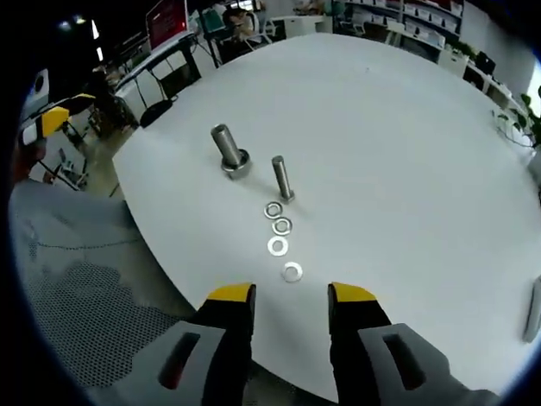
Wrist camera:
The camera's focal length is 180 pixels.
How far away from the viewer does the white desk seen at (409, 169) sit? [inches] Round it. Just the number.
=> 7
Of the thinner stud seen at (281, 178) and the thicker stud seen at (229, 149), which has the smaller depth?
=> thinner stud
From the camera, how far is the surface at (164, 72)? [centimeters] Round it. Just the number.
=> 135
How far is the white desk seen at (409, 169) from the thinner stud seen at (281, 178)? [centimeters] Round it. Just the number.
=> 16
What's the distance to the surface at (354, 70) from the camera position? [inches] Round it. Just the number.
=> 13
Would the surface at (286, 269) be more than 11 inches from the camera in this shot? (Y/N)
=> N
